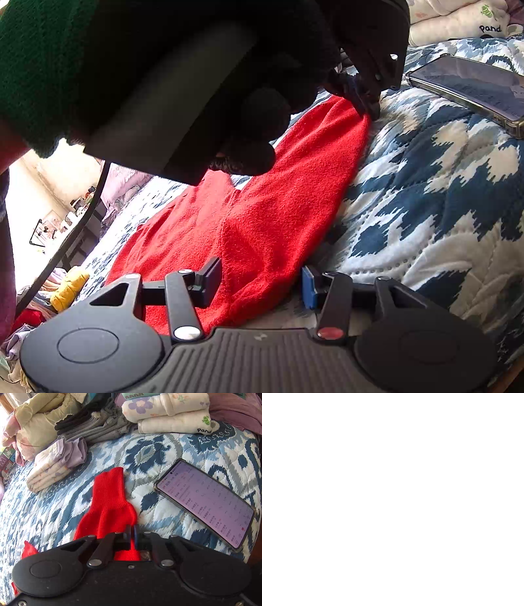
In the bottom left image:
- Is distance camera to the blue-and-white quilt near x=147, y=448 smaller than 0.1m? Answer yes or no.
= no
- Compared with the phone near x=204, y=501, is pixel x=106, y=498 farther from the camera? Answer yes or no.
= yes
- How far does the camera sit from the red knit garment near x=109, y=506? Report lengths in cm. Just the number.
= 19.9
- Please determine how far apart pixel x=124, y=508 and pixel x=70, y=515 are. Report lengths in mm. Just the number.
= 127
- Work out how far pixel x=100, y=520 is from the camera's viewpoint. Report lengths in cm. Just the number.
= 19.1
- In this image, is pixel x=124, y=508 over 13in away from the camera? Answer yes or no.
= no
